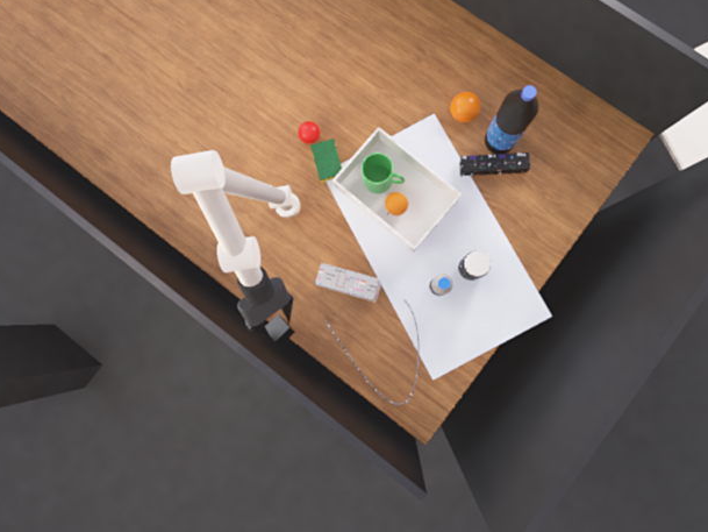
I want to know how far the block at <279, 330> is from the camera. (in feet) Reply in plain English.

The block at <279, 330> appears at a camera distance of 3.5 feet.

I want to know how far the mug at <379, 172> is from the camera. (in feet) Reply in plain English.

The mug at <379, 172> appears at a camera distance of 4.7 feet.

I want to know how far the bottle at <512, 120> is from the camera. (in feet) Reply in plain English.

The bottle at <512, 120> appears at a camera distance of 3.9 feet.

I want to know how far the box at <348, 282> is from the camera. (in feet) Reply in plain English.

The box at <348, 282> appears at a camera distance of 4.0 feet.

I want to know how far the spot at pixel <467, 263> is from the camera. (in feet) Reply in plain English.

The spot at pixel <467, 263> appears at a camera distance of 4.2 feet.

